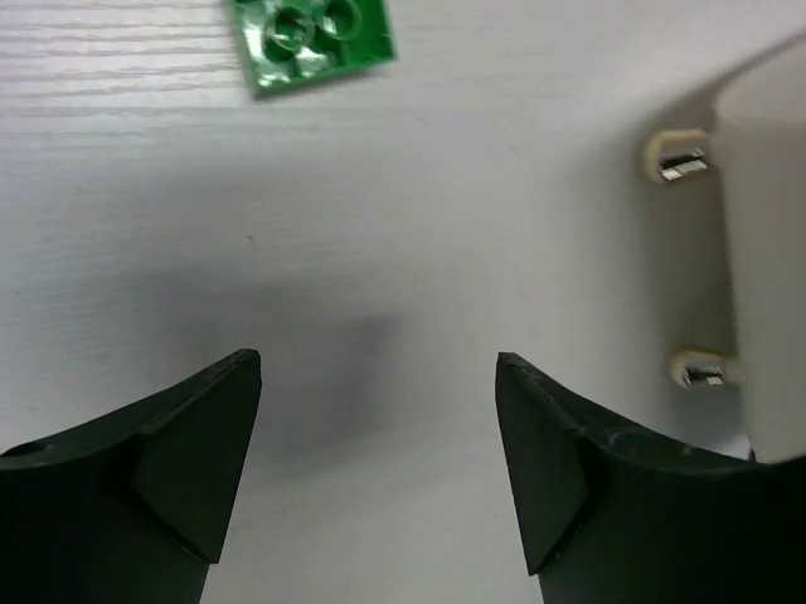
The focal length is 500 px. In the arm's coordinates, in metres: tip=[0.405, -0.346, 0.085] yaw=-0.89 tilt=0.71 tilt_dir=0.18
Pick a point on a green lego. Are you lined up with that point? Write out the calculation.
Green lego: pixel (300, 43)
Where the gripper would land if it went straight down: (322, 307)
Gap right in the image: about -0.010 m
Gap up in the image: about 0.094 m
Image right, in the arm's axes = (cos(yaw), sin(yaw)) = (cos(-0.89), sin(-0.89)) = (0.629, -0.777)
Image up, in the arm's axes = (-sin(yaw), cos(yaw)) = (0.777, 0.629)
Move = gap right * image right + gap up * image up = -0.010 * (0.629, -0.777) + 0.094 * (0.777, 0.629) = (0.067, 0.067) m
Target = tip + move = (0.405, -0.346) + (0.067, 0.067) = (0.472, -0.279) m
Length of the move = sqrt(0.067^2 + 0.067^2) = 0.095 m
Lined up (within 0.02 m)? 0.095 >= 0.02, so no
